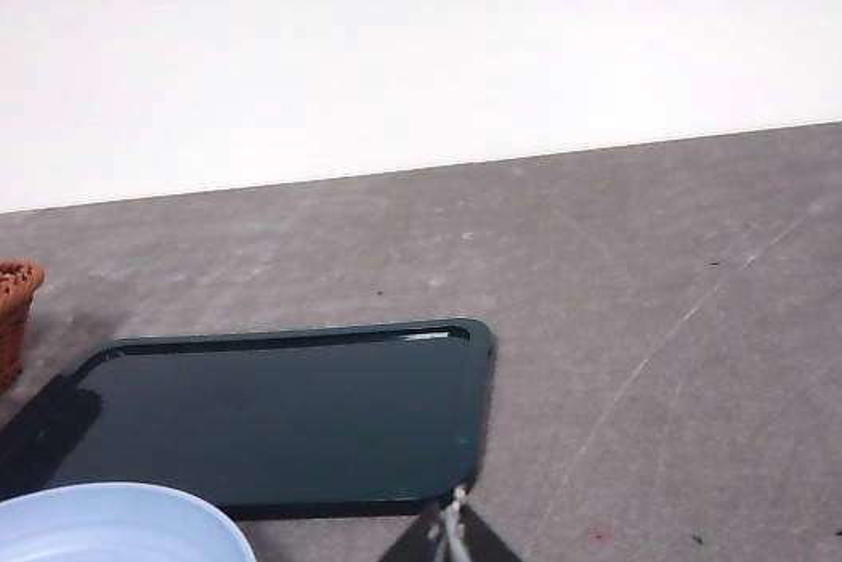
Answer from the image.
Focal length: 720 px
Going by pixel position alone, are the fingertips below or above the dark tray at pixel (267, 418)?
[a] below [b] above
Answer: a
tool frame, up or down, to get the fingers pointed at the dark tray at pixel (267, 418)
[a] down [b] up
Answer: a
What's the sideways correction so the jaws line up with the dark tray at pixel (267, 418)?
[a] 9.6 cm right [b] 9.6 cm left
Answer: b
